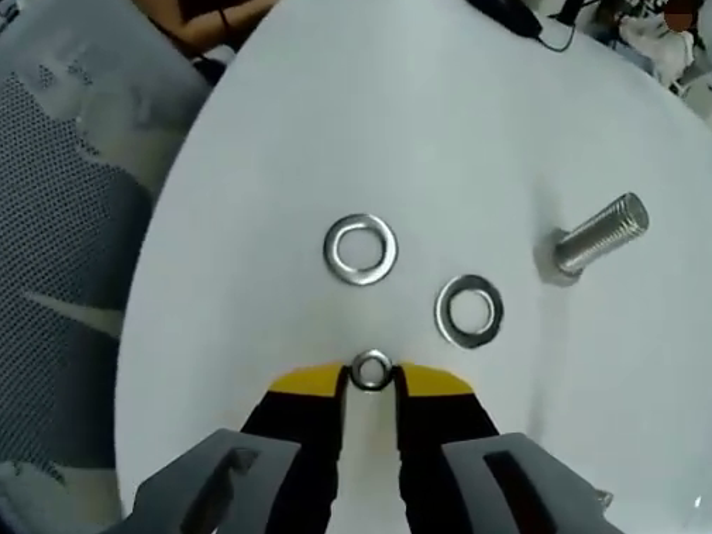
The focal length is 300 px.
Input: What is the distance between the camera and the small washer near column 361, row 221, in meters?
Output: approximately 0.151 meters
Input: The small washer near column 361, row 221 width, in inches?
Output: approximately 1.4 inches
